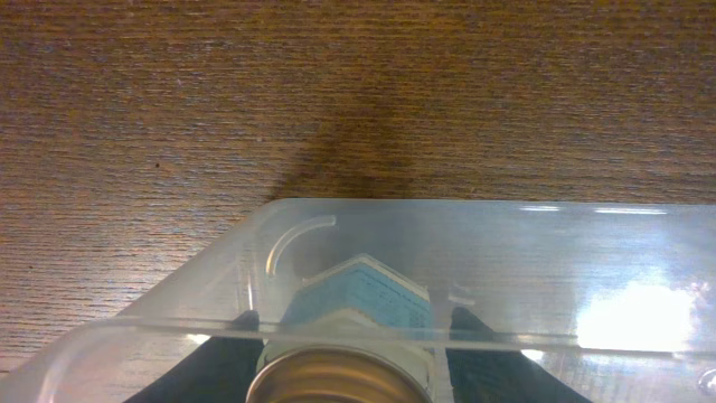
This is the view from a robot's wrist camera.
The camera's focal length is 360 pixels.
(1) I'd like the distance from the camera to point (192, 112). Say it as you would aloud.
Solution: eleven centimetres
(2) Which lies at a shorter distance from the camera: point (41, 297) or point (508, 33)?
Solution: point (508, 33)
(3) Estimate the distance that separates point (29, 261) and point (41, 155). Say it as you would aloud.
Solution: four centimetres
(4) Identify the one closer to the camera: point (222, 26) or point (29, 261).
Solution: point (222, 26)
